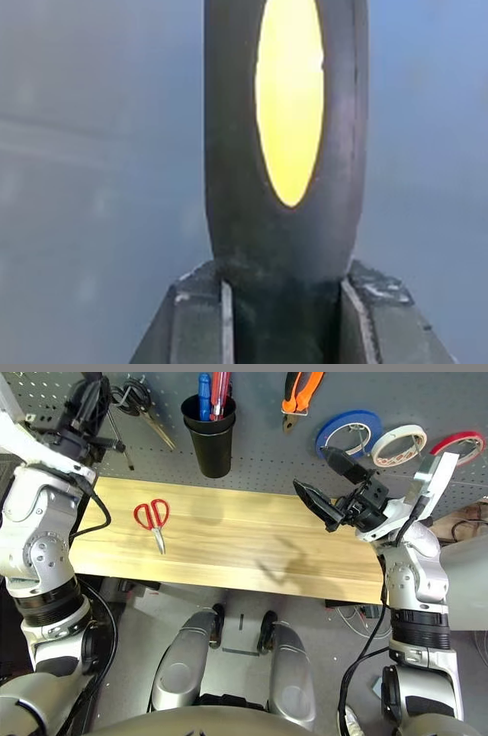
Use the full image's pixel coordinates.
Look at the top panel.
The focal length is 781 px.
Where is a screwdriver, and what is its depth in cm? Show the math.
Pixel: (285, 147)
Opposite edges: (204, 176), (363, 176)
Size in pixels = 363 − 204 = 159 px
Actual size ≈ 2.2 cm
Distance = focal length × actual size ÷ size in pixels = 781 × 2.2 ÷ 159 = 10.8 cm
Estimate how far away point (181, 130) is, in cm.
20.2
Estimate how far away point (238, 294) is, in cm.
10.8
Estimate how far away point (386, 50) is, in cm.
20.6
